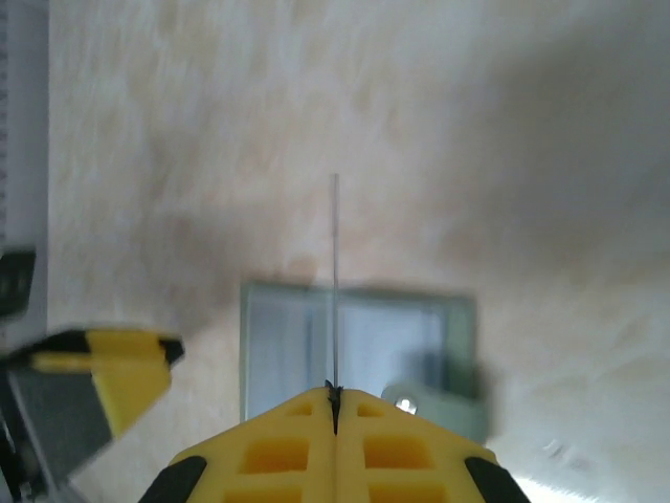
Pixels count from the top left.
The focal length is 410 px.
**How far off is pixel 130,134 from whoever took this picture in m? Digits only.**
0.408

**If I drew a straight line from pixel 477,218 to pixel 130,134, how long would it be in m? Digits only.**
0.367

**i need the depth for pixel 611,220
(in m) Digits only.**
0.146

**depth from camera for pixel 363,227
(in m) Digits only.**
0.219

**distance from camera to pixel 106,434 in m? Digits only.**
0.197

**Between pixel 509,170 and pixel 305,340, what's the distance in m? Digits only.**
0.142

